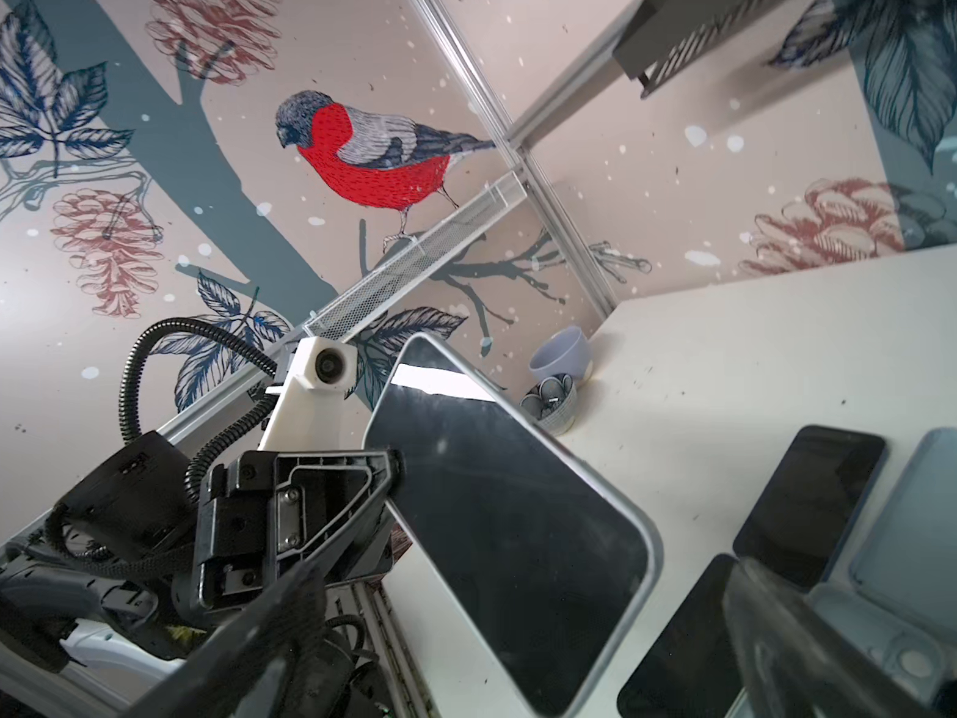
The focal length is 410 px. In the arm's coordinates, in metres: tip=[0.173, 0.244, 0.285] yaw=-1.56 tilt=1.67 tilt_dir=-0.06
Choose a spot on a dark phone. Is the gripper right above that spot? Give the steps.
Dark phone: pixel (792, 533)
Going straight down, the gripper lands: below the picture
Gap right in the picture ≈ 0.090 m
Gap up in the picture ≈ 0.196 m
Picture right, in the arm's axes = (cos(yaw), sin(yaw)) = (cos(-1.56), sin(-1.56)) = (0.011, -1.000)
Picture up, in the arm's axes = (-sin(yaw), cos(yaw)) = (1.000, 0.011)
Move = gap right * picture right + gap up * picture up = 0.090 * (0.011, -1.000) + 0.196 * (1.000, 0.011) = (0.197, -0.088) m
Goal = tip + move = (0.173, 0.244) + (0.197, -0.088) = (0.370, 0.156) m
Distance to move = sqrt(0.197^2 + (-0.088)^2) = 0.216 m
Lined up (within 0.02 m)? 0.216 >= 0.02, so no
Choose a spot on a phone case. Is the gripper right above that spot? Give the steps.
Phone case: pixel (946, 556)
Going straight down, the gripper lands: below the picture
Gap right in the picture ≈ 0.159 m
Gap up in the picture ≈ 0.138 m
Picture right, in the arm's axes = (cos(yaw), sin(yaw)) = (cos(-1.56), sin(-1.56)) = (0.011, -1.000)
Picture up, in the arm's axes = (-sin(yaw), cos(yaw)) = (1.000, 0.011)
Move = gap right * picture right + gap up * picture up = 0.159 * (0.011, -1.000) + 0.138 * (1.000, 0.011) = (0.140, -0.157) m
Goal = tip + move = (0.173, 0.244) + (0.140, -0.157) = (0.313, 0.087) m
Distance to move = sqrt(0.140^2 + (-0.157)^2) = 0.210 m
Lined up (within 0.02 m)? 0.210 >= 0.02, so no
